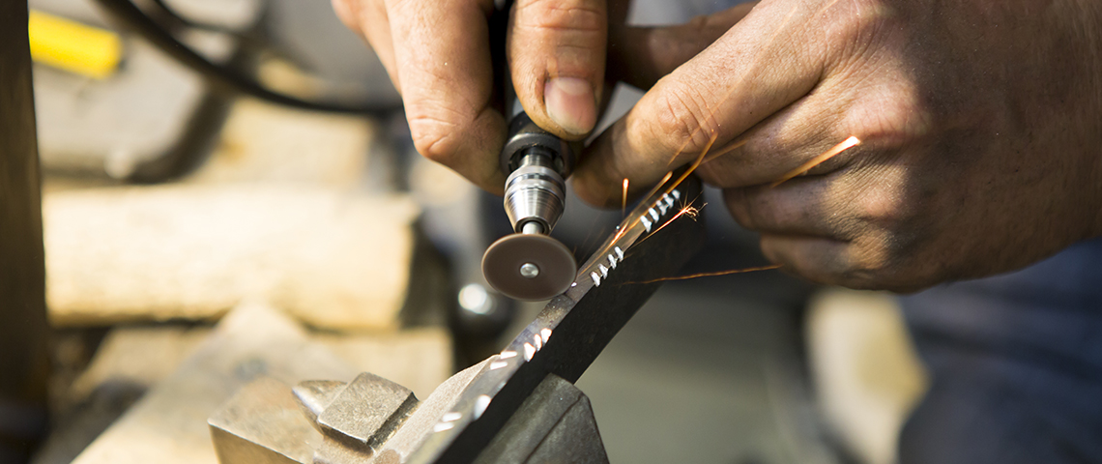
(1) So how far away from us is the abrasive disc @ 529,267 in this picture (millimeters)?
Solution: 181 millimeters
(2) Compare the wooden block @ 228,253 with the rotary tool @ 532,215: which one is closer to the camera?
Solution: the rotary tool
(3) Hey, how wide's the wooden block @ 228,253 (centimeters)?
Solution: 5.6 centimeters
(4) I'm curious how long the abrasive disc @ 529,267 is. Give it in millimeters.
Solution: 22 millimeters
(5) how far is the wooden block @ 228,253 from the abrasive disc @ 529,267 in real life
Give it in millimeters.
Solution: 210 millimeters
